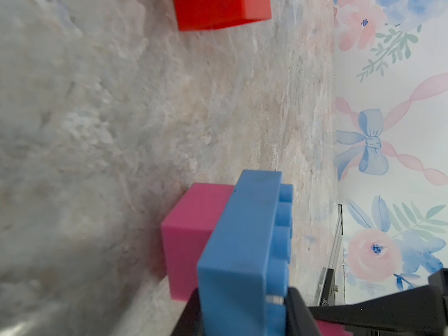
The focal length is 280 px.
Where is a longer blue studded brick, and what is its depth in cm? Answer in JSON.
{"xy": [242, 257], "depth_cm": 7.4}
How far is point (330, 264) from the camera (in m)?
0.484
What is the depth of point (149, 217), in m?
0.101
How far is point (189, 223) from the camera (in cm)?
9.7
